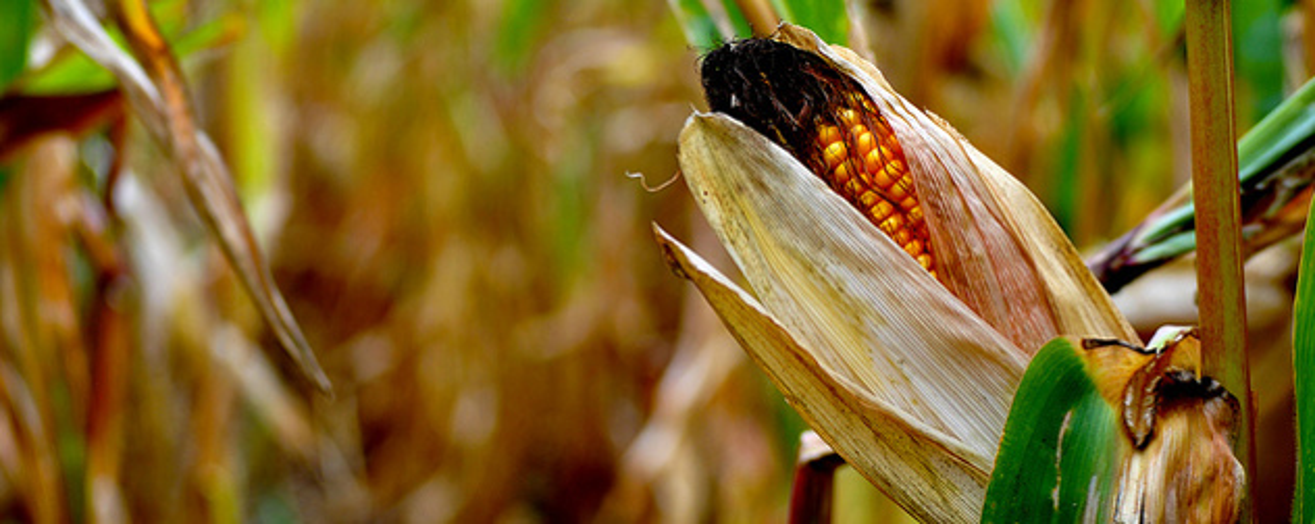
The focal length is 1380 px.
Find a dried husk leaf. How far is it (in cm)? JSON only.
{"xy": [987, 225], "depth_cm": 46.3}
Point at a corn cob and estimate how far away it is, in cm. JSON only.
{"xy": [822, 132], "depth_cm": 46.0}
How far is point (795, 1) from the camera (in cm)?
52.1
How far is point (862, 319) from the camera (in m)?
0.459
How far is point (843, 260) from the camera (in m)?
0.456
